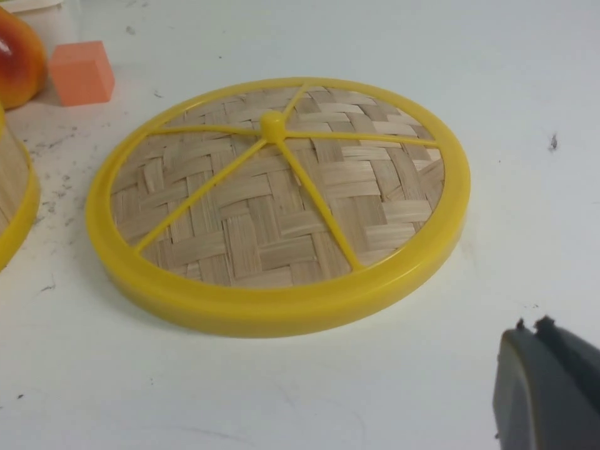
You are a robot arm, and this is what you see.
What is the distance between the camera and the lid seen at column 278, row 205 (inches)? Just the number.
11.7
